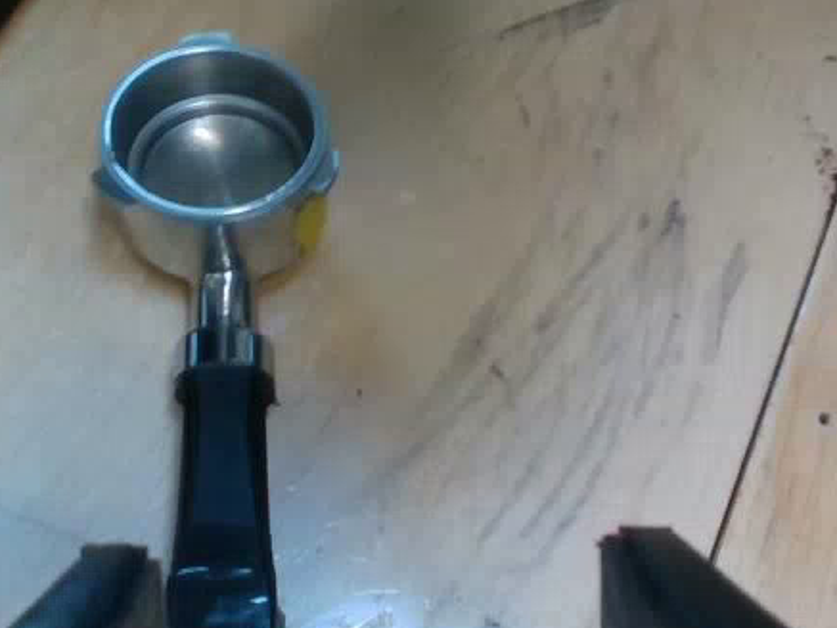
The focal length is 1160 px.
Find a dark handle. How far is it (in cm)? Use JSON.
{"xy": [221, 583], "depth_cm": 26.6}
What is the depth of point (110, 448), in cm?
30.2
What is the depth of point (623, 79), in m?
0.365
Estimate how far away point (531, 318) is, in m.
0.329
